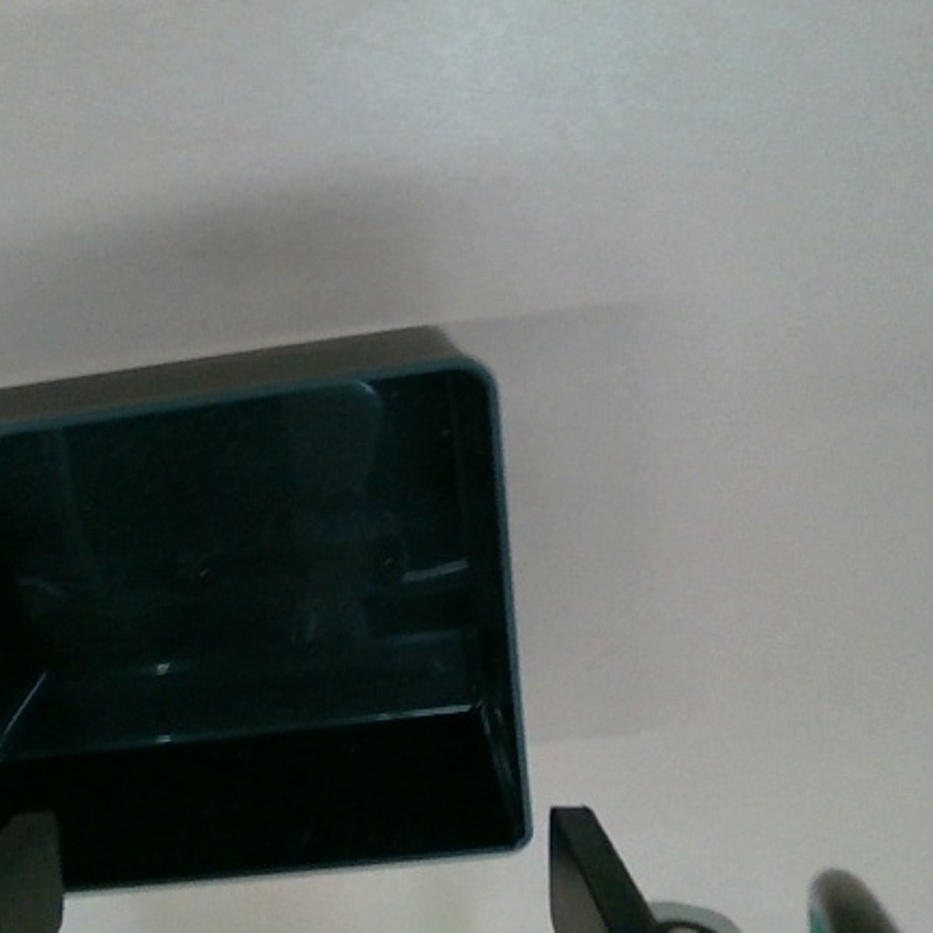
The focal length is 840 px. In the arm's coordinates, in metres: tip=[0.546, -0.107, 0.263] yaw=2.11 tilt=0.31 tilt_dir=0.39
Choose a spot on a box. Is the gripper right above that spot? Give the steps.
Box: at (185, 607)
Spot straight below the gripper: (356, 424)
Offset right in the picture ≈ -0.092 m
Offset up in the picture ≈ -0.102 m
Picture right, in the arm's axes = (cos(yaw), sin(yaw)) = (cos(2.11), sin(2.11)) = (-0.513, 0.858)
Picture up, in the arm's axes = (-sin(yaw), cos(yaw)) = (-0.858, -0.513)
Move = offset right * picture right + offset up * picture up = -0.092 * (-0.513, 0.858) + (-0.102) * (-0.858, -0.513) = (0.135, -0.027) m
Target = tip + move = (0.546, -0.107) + (0.135, -0.027) = (0.681, -0.134) m
Length of the move = sqrt(0.135^2 + (-0.027)^2) = 0.138 m
Lined up (within 0.02 m)? 0.138 >= 0.02, so no
